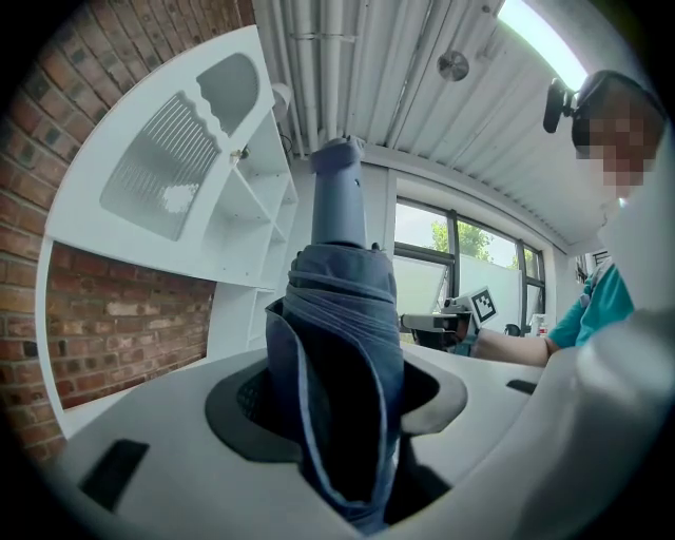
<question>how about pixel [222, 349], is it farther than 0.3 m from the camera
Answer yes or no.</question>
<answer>yes</answer>
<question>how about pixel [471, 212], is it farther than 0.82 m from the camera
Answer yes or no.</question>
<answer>yes</answer>
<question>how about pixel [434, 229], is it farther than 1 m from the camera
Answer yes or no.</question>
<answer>yes</answer>
